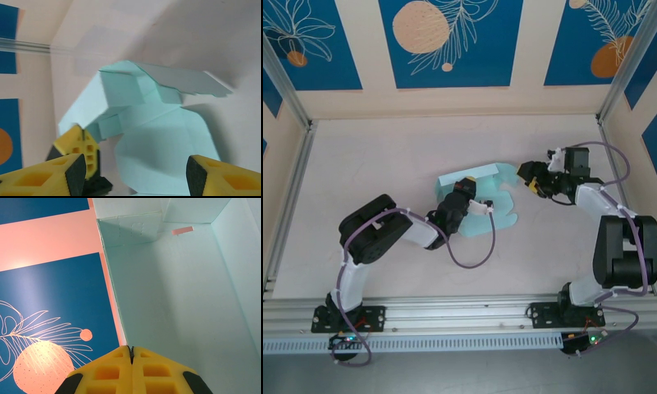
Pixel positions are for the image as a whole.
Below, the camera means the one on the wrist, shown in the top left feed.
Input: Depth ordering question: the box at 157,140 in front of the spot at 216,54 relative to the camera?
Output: no
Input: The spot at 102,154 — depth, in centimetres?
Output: 39.7 cm
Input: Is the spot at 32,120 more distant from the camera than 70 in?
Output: no
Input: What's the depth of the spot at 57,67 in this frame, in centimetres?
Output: 69.9 cm
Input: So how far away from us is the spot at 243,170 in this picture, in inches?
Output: 2.8 in
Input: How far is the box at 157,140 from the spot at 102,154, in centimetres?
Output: 19.1 cm
